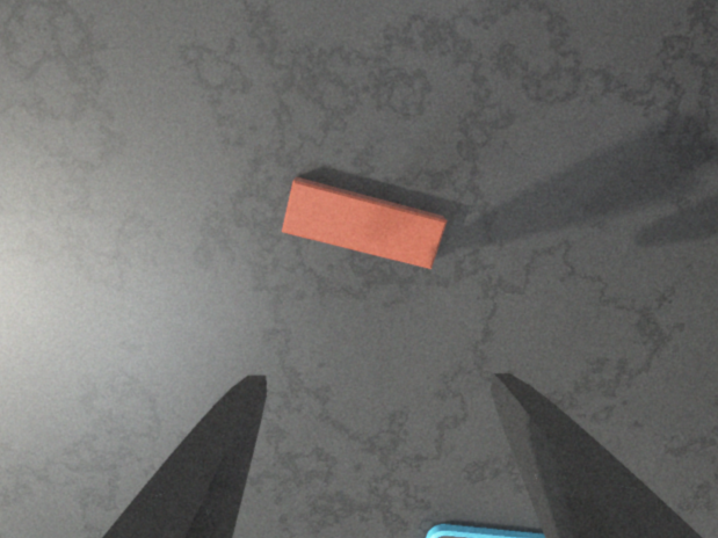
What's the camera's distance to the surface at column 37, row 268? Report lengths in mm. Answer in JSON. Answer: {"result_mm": 243}
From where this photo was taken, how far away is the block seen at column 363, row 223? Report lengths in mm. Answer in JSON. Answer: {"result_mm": 227}
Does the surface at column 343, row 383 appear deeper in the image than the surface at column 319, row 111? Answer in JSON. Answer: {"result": true}
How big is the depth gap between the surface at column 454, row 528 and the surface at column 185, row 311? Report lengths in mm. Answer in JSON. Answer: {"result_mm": 52}
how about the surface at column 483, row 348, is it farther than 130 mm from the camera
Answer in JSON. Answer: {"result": true}
